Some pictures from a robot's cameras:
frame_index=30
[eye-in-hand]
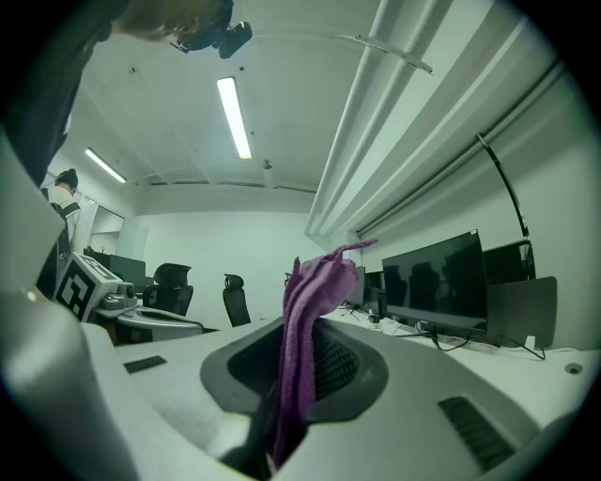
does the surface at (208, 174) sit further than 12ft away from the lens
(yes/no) No
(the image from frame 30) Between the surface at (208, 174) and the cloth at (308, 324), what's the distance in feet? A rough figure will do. As the crow flies, the surface at (208, 174) to the cloth at (308, 324) is 12ft.
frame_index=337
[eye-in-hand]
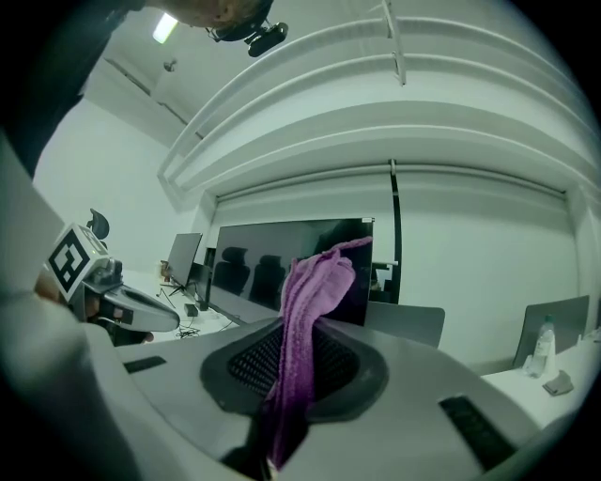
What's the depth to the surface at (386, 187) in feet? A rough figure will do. From where the picture was taken, the surface at (386, 187) is about 2ft away.
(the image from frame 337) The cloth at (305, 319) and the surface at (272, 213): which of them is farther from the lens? Between the cloth at (305, 319) and the surface at (272, 213), the one lying at greater depth is the surface at (272, 213).
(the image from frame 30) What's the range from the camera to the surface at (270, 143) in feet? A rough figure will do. The surface at (270, 143) has a depth from the camera of 7ft.
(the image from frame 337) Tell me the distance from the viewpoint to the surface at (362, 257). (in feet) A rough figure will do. Along the camera's viewing axis, the surface at (362, 257) is 1ft out.
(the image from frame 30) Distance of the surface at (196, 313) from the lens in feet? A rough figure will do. The range from the camera to the surface at (196, 313) is 7ft.
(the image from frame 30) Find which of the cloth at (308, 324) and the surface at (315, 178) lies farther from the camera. Comparing the cloth at (308, 324) with the surface at (315, 178), the object at greater depth is the surface at (315, 178).
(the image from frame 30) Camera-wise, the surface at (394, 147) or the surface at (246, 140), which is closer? Looking at the surface at (394, 147) and the surface at (246, 140), the camera sits closer to the surface at (394, 147).
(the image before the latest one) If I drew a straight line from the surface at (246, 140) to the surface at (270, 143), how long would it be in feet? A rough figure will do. The direct distance between the surface at (246, 140) and the surface at (270, 143) works out to 2ft.
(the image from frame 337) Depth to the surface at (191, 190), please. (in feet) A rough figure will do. The surface at (191, 190) is at a depth of 5ft.
